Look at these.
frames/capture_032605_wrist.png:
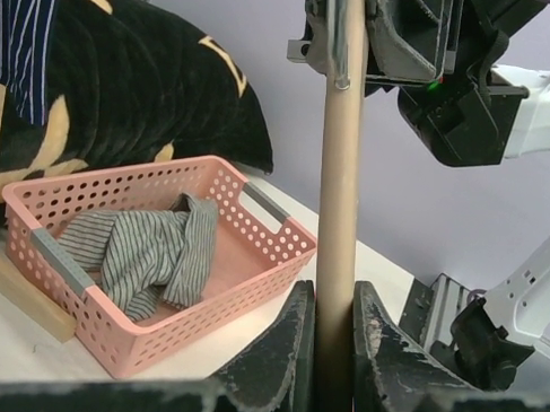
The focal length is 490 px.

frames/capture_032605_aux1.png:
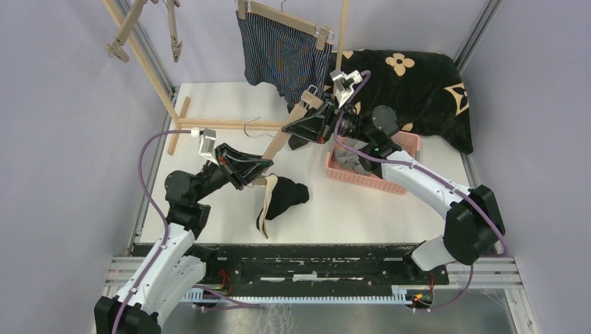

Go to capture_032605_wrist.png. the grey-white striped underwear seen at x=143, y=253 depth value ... 55 centimetres.
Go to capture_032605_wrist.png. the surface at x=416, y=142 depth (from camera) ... 81 centimetres.
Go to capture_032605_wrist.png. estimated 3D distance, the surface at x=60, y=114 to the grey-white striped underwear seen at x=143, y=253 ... 16 centimetres.
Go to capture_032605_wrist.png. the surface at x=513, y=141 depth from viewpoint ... 34 centimetres.
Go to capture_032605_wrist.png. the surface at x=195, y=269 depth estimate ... 57 centimetres.
